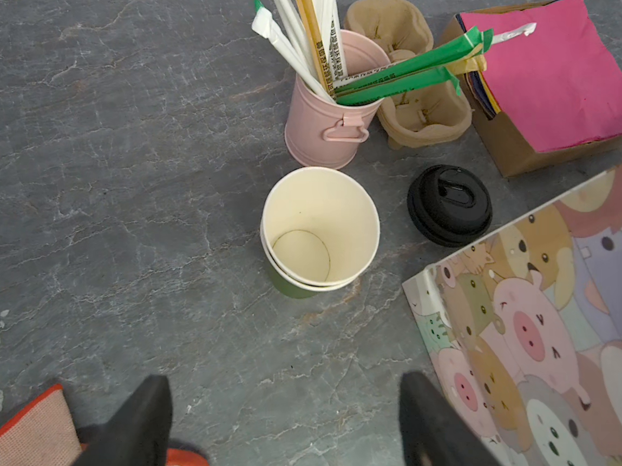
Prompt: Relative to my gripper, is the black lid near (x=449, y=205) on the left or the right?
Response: Right.

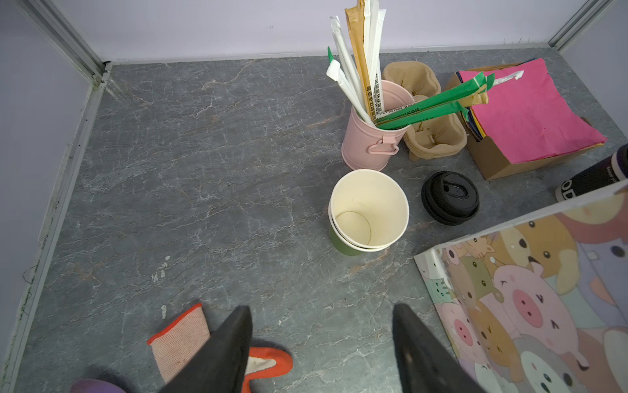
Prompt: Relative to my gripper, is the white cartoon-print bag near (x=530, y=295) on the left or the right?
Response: Right.

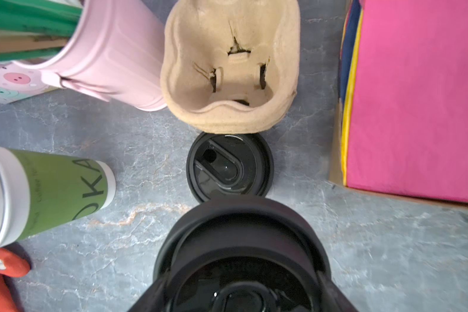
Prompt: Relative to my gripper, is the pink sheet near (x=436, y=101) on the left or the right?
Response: Right.

